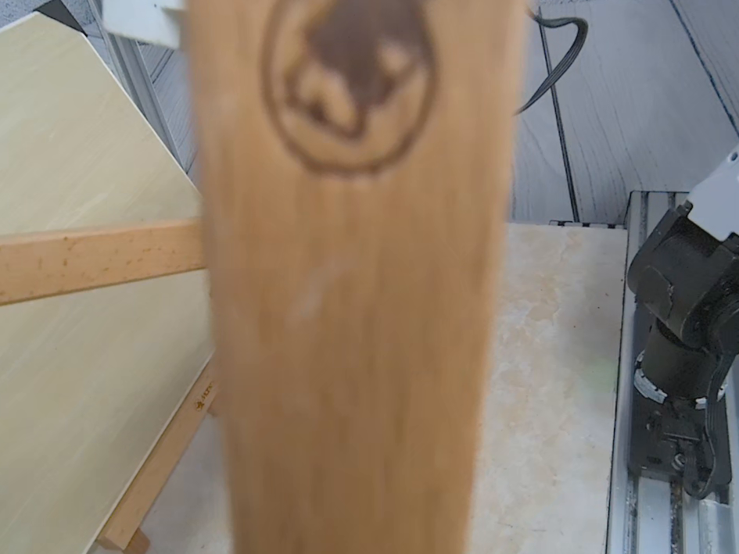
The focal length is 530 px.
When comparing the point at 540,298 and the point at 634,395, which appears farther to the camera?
the point at 540,298

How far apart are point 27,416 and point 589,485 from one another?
0.434 m

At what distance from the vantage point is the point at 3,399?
1.114ft

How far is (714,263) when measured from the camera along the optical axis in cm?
38.8

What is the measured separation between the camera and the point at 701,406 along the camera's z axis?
1.487 feet

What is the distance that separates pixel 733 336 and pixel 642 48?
39.4 centimetres

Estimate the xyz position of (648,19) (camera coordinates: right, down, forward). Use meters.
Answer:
(0.306, -0.260, 0.663)

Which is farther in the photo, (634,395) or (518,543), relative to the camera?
(634,395)

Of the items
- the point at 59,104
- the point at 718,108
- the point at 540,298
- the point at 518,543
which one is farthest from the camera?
the point at 718,108

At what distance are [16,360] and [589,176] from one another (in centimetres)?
70.6

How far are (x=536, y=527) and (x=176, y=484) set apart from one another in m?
0.310

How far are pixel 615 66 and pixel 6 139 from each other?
651 mm

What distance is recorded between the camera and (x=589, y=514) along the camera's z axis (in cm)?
39.9

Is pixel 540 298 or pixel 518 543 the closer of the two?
pixel 518 543

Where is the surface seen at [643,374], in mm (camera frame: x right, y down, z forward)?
(240, 85, 479)

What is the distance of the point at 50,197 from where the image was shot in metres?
0.415

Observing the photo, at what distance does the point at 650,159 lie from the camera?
0.724m

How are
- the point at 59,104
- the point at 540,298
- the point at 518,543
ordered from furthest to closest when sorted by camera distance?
the point at 540,298, the point at 59,104, the point at 518,543

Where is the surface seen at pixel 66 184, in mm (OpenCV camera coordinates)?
(-253, -69, 432)

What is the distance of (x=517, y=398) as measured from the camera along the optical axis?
491 mm

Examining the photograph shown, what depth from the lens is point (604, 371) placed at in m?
0.509

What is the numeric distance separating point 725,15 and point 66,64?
0.663 m

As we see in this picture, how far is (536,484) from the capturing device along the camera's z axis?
0.421 meters
